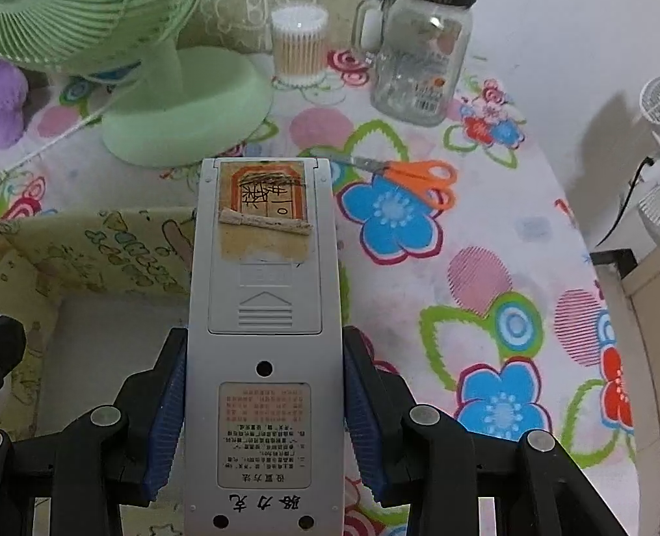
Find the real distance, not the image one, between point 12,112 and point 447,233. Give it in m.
Approximately 0.451 m.
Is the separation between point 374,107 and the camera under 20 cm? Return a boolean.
False
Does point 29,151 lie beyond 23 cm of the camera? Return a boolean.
True
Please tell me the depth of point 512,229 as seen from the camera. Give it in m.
Approximately 0.306 m.
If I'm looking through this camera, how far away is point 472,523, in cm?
Approximately 5.3 cm.
